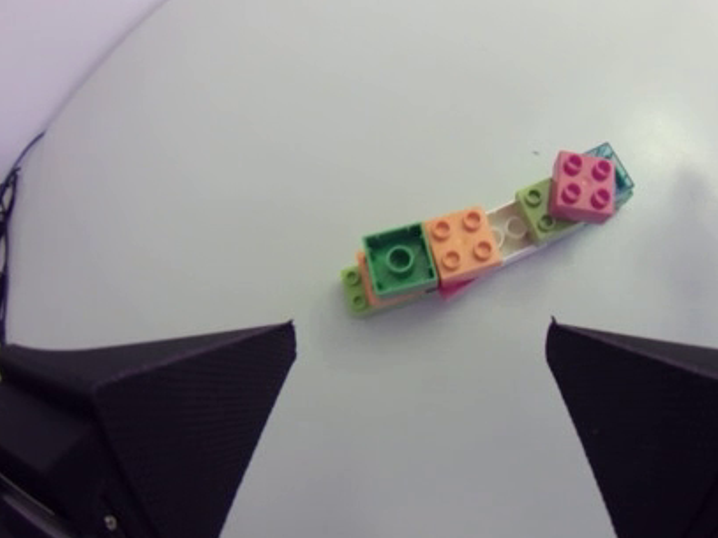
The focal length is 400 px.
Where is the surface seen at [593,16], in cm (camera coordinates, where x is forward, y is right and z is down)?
(24.7, 19.4, -21.3)

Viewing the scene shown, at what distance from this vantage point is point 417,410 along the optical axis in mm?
245

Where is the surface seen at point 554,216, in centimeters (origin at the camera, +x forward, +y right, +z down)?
(19.1, 10.2, -2.7)

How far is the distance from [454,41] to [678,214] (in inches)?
8.72

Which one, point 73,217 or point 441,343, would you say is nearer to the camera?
point 441,343

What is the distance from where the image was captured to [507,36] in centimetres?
26.9

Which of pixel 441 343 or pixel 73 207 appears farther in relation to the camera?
pixel 73 207

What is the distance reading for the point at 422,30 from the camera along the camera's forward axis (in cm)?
29.4

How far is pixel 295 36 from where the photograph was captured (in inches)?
13.30

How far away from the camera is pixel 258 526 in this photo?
0.265 m

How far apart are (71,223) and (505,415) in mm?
505

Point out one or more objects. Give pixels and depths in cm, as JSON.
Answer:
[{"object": "red brick", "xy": [581, 187], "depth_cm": 17.1}, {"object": "small green brick", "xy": [394, 260], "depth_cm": 20.1}, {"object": "orange brick", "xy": [463, 244], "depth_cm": 19.2}]

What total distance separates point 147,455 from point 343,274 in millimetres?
203

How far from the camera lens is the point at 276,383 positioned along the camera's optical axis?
0.106m

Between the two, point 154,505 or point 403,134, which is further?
point 403,134

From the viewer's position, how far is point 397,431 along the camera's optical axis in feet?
0.809

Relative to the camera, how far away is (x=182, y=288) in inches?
12.68

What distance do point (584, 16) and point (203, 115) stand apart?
0.366 metres
